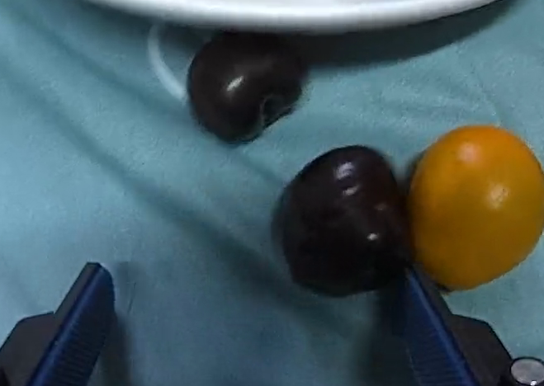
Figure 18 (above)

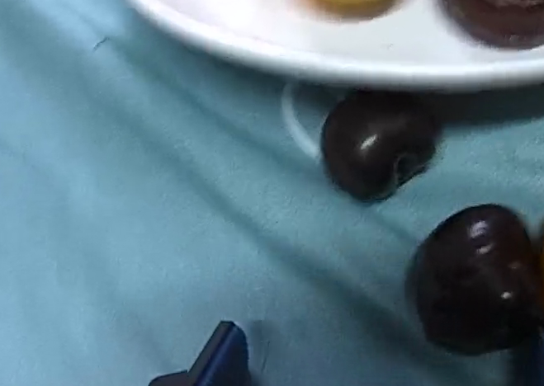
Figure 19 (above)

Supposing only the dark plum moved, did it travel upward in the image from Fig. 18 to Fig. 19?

no

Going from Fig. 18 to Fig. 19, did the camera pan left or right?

left

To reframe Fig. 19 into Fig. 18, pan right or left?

right

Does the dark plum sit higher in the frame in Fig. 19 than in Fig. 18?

no

